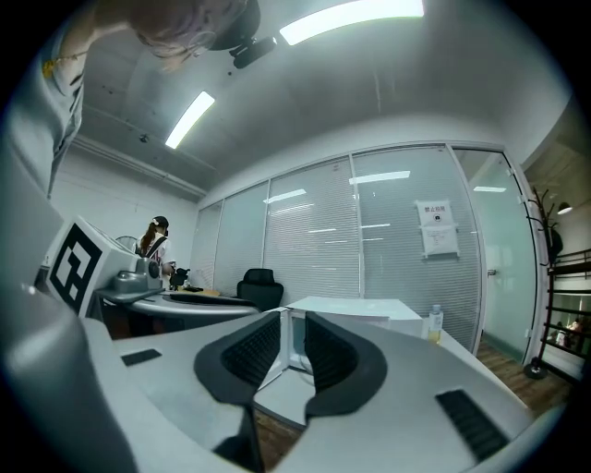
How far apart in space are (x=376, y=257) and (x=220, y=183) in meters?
2.911

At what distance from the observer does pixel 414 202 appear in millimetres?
943

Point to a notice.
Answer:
(437, 229)

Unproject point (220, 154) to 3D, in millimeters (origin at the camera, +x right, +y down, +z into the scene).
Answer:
(-1582, -1851, 2416)

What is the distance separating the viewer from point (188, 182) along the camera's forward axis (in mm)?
2260

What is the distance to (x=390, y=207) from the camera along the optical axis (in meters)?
1.041

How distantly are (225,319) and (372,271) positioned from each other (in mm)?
1167

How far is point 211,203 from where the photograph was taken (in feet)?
8.156

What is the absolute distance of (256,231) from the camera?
1720mm

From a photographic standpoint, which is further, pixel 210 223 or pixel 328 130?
pixel 210 223

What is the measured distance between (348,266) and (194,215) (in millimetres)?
3296

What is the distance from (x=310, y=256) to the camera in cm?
131.9

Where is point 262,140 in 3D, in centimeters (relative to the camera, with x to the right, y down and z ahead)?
(-57.4, -176.5, 205.3)

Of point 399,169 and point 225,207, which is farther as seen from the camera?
point 225,207

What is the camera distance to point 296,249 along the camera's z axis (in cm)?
140.1

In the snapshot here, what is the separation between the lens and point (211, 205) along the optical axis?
247.6 centimetres

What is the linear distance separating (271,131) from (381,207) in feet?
7.152

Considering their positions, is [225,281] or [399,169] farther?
[225,281]
